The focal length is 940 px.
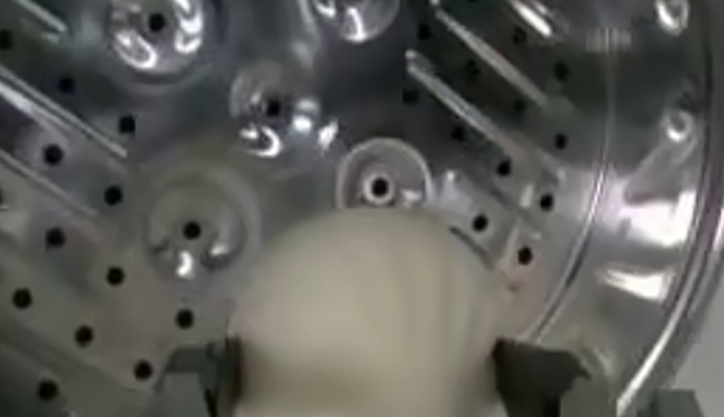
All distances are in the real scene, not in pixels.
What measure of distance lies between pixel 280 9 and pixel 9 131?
0.101 meters

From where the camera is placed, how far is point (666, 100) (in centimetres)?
34.5

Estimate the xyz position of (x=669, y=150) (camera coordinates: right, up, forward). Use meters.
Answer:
(0.112, 0.022, 0.345)

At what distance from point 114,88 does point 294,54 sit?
2.56 inches

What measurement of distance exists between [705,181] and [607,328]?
0.063 meters

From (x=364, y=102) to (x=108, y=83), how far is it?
9.4 cm

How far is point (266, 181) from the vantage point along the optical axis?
336mm

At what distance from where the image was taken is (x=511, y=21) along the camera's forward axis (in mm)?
360

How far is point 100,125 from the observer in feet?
1.023

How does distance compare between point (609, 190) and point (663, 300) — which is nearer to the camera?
point (663, 300)

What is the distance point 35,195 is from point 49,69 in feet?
0.140

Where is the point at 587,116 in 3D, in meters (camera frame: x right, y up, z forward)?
(0.090, 0.037, 0.376)

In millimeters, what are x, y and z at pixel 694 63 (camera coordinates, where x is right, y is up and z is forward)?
(117, 52, 331)

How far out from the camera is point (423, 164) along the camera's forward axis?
0.359m

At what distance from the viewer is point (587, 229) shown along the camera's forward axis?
0.375 metres

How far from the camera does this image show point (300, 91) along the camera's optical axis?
0.336m

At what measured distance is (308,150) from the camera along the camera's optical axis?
1.119 ft

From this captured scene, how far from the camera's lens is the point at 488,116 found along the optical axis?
14.36 inches

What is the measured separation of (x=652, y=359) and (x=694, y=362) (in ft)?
1.105

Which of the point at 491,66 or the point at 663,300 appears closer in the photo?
the point at 663,300
